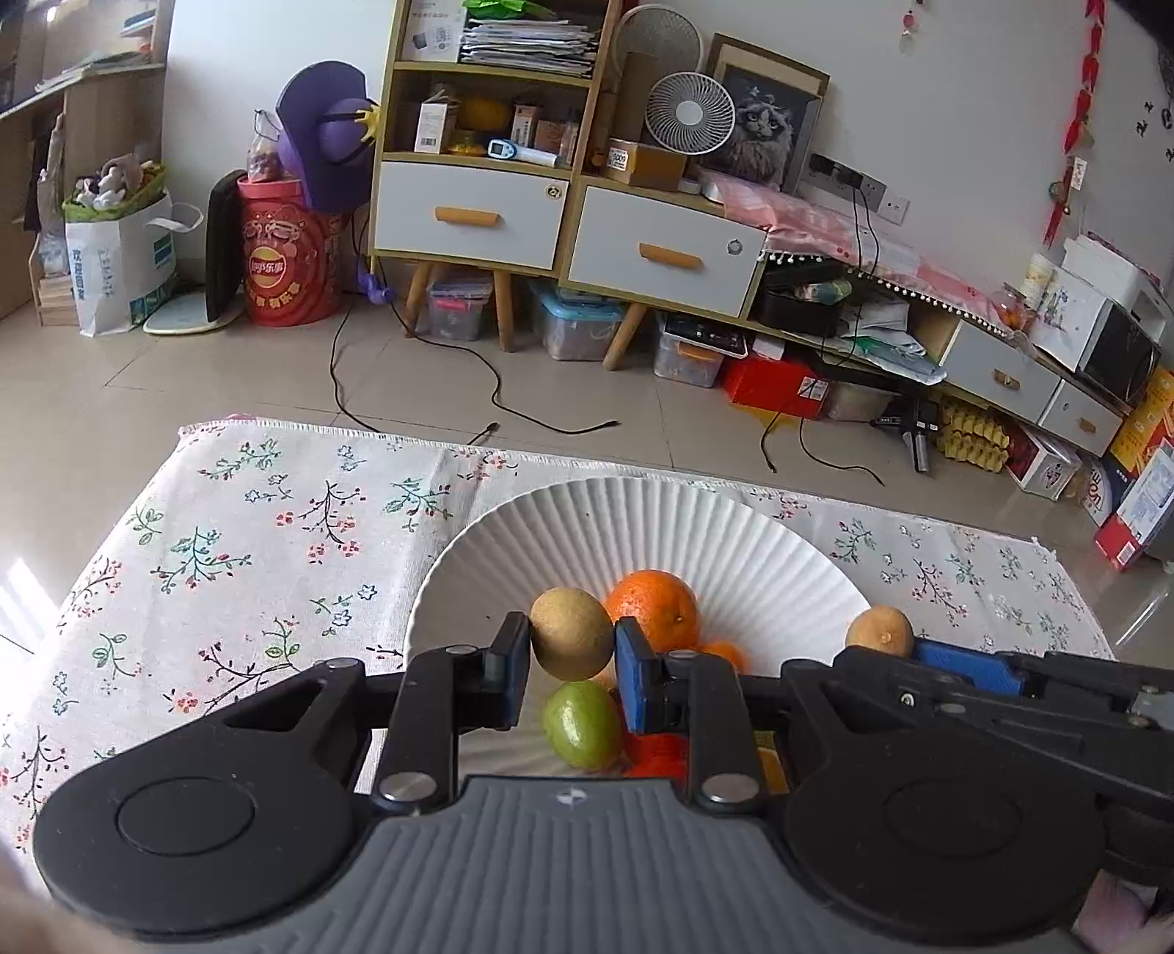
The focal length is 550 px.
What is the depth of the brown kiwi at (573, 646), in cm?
15.6
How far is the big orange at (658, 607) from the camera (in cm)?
22.8
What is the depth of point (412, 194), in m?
0.88
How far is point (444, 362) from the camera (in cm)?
106.5
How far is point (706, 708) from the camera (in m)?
0.08
